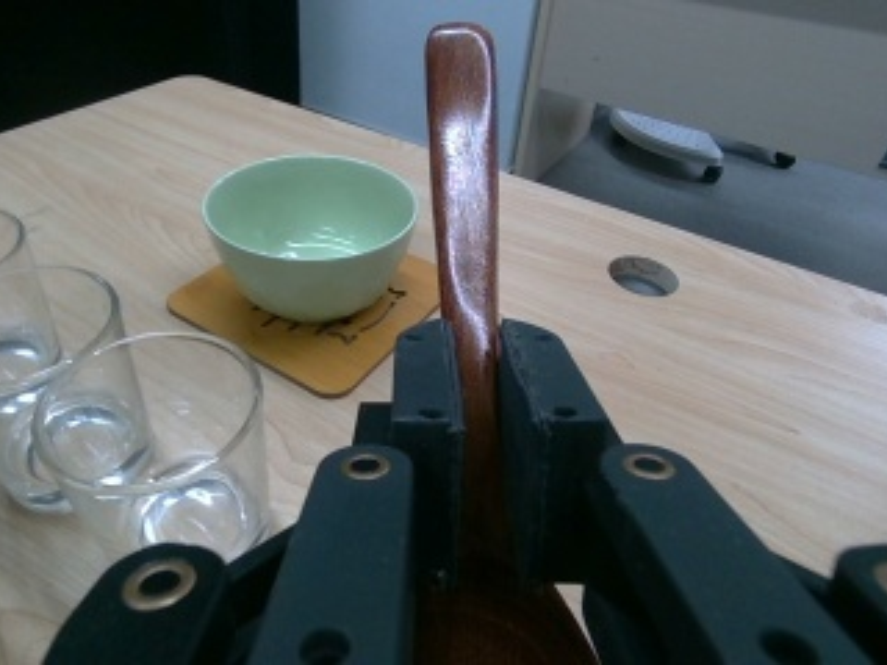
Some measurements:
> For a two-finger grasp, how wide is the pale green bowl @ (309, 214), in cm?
10.2
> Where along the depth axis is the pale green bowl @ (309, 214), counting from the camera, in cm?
39.8
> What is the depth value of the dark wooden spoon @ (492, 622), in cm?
8.5
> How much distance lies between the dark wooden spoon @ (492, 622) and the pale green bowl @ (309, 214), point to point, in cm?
34.5
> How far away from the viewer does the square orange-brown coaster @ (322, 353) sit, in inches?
13.5
